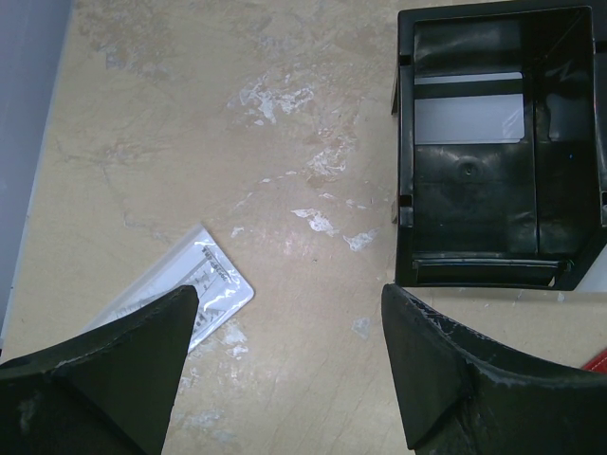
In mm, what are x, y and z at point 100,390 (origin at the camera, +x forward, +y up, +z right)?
(76, -33, -44)

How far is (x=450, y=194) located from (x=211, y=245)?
20.6 cm

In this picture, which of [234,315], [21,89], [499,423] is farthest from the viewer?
[21,89]

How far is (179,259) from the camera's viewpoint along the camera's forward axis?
32.8 cm

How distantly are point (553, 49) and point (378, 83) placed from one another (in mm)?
125

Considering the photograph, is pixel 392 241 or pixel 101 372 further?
pixel 392 241

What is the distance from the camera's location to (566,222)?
0.244 m

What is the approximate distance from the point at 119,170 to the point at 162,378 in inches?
11.55

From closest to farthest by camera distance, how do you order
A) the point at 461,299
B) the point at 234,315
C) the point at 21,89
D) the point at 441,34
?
the point at 441,34, the point at 461,299, the point at 234,315, the point at 21,89

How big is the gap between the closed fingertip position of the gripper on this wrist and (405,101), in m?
0.149

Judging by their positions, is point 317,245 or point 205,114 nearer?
point 317,245

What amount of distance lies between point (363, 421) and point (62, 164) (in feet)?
1.209

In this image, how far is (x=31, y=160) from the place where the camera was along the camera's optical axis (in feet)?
1.242

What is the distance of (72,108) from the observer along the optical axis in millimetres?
365

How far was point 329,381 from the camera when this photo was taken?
0.990ft

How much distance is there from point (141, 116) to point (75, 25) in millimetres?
129

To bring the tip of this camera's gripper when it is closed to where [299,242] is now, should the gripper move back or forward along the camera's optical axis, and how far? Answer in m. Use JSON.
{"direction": "forward", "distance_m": 0.166}

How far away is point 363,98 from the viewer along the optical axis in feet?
1.028

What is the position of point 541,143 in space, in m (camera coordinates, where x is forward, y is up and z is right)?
(0.277, 0.066, 0.177)

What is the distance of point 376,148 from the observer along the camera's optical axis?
30.9cm

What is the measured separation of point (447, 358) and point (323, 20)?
0.325m

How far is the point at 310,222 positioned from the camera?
1.029 ft

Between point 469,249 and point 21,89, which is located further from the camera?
point 21,89

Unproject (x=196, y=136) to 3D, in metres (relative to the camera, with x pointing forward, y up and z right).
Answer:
(0.338, 0.086, -0.102)

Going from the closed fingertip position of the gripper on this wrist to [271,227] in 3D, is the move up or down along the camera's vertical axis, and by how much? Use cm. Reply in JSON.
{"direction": "up", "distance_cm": 2.8}

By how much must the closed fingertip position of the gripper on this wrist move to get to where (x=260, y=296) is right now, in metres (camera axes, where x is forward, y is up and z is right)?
(0.168, -0.031, -0.033)

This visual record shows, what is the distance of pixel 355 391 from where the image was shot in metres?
0.298
